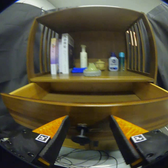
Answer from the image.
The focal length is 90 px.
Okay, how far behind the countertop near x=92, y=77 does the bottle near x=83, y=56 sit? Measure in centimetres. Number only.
20.9

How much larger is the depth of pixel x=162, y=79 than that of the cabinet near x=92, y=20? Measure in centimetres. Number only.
31.7

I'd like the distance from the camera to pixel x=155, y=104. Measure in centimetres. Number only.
12.0

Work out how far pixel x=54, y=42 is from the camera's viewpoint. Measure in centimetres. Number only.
42.0

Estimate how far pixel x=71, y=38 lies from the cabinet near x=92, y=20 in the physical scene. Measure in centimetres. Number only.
19.7

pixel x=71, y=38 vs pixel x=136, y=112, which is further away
pixel x=71, y=38

